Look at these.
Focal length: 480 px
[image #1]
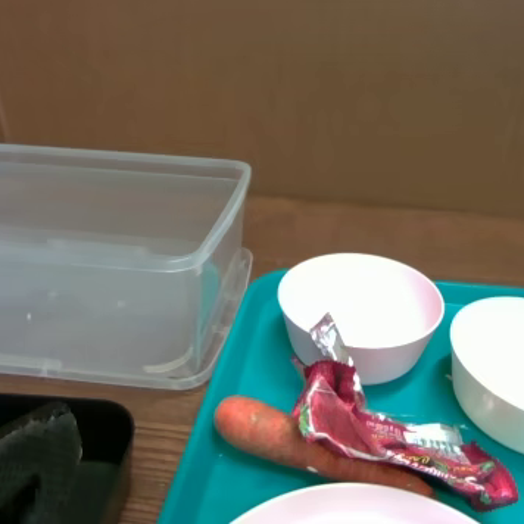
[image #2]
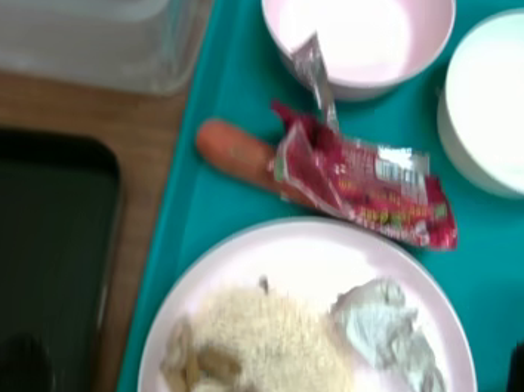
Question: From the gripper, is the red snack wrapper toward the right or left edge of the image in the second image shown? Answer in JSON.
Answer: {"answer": "right"}

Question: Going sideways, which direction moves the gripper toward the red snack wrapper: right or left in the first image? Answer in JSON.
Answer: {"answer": "right"}

